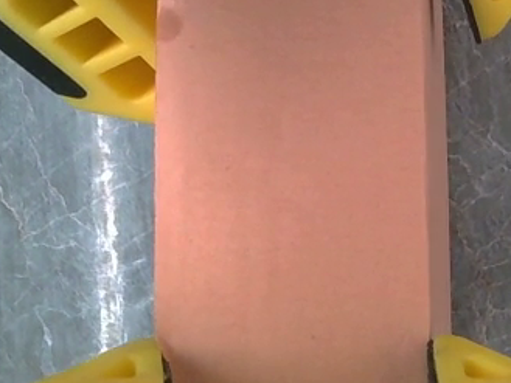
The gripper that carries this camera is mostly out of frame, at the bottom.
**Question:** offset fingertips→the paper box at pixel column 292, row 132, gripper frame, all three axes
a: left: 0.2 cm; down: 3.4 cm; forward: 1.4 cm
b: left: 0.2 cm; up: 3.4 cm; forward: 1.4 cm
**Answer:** b

